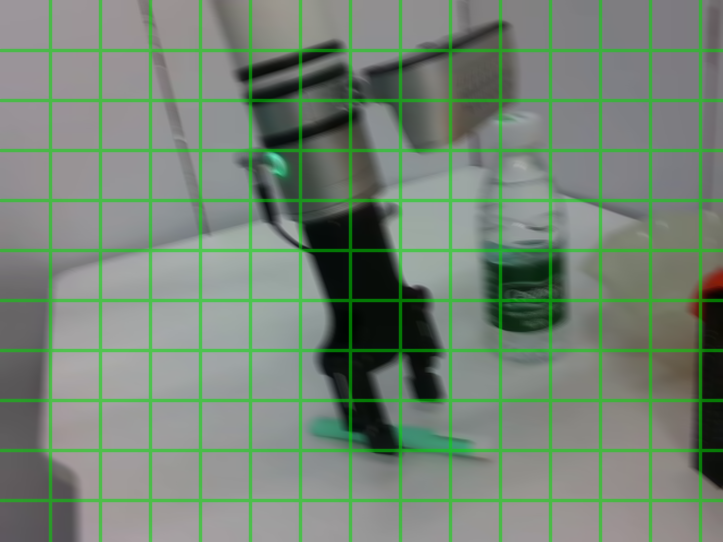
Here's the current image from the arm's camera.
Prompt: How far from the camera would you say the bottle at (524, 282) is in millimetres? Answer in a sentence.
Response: I'd estimate 475 mm.

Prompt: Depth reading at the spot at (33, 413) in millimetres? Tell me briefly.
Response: Approximately 883 mm.

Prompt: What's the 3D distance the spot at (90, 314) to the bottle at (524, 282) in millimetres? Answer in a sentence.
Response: I get 460 mm.

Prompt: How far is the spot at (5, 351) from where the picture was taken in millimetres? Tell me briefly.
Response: 851 mm from the camera.

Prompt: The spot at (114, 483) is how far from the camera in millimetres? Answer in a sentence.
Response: The depth is 451 mm.

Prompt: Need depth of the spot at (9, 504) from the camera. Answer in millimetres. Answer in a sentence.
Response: It's roughly 911 mm from the lens.

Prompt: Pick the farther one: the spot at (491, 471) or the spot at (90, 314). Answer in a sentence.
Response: The spot at (90, 314) is more distant.

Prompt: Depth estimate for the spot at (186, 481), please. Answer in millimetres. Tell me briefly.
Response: Depth: 442 mm.

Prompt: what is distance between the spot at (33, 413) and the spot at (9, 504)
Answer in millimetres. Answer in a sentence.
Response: That's roughly 137 mm.

